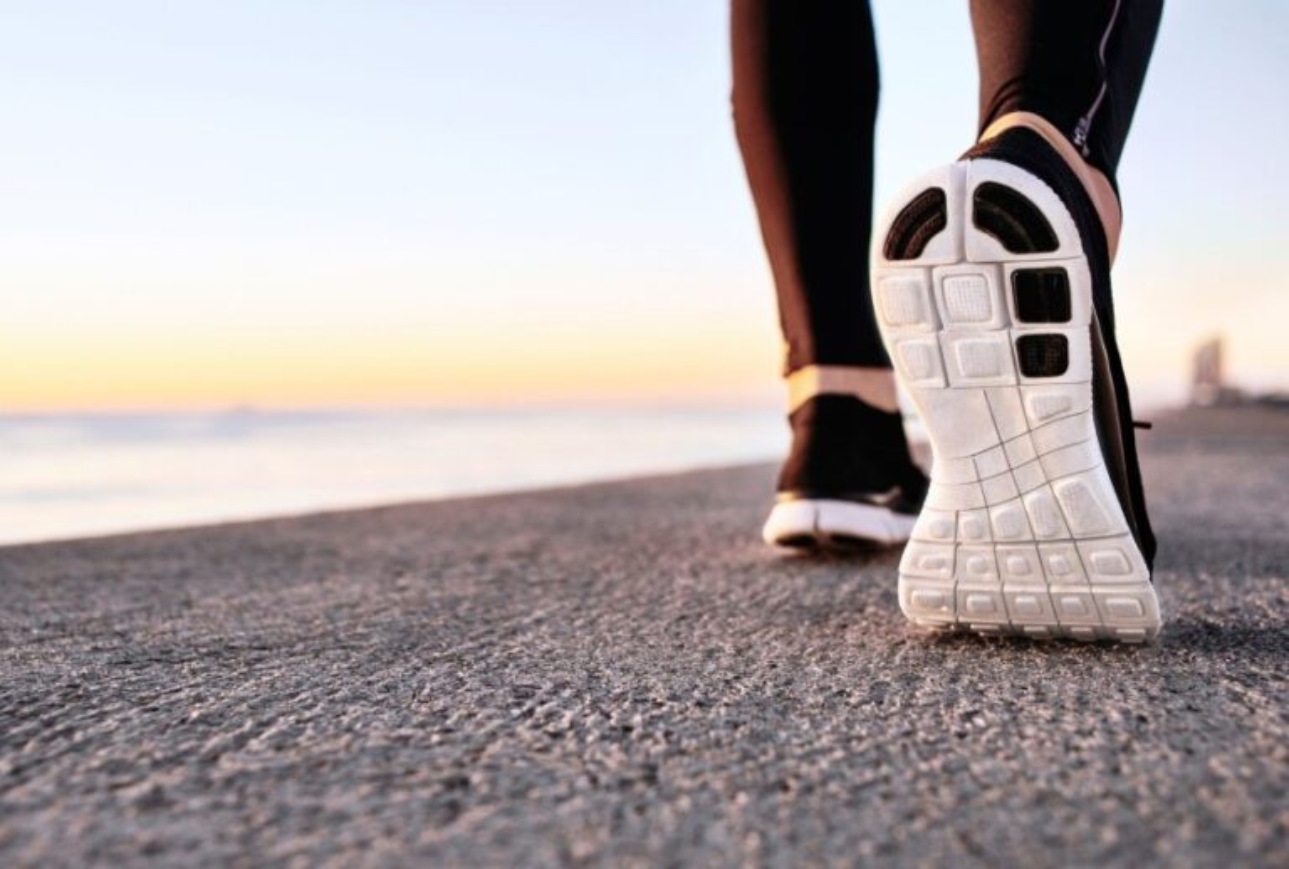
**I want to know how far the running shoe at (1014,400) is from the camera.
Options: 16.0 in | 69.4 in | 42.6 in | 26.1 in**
26.1 in

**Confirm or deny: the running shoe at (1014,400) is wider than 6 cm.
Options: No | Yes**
Yes

